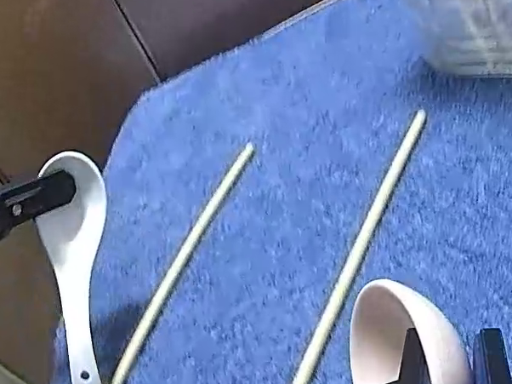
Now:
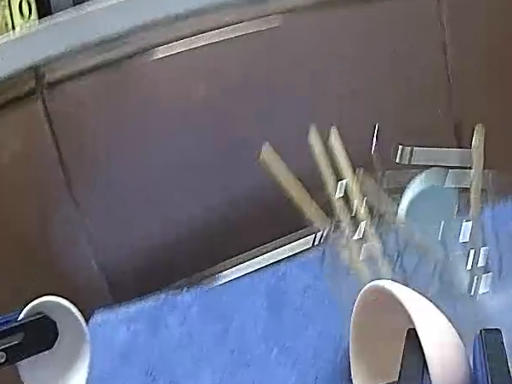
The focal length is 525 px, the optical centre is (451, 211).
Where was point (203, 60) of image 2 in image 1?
out of view
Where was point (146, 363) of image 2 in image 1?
[193, 123]
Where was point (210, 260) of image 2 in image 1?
[263, 24]
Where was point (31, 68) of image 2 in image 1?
out of view
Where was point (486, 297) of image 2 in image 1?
out of view
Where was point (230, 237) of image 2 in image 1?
out of view
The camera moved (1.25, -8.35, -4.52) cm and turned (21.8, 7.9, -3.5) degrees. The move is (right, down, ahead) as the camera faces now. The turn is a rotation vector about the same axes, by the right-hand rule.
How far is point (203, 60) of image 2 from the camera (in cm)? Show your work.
In image 1: out of view, so can't triangulate
Depth by eye ≈ 56.8 cm
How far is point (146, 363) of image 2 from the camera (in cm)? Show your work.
In image 1: (193, 123)
Lens distortion: too large to triangulate
Depth by eye ≈ 41.8 cm
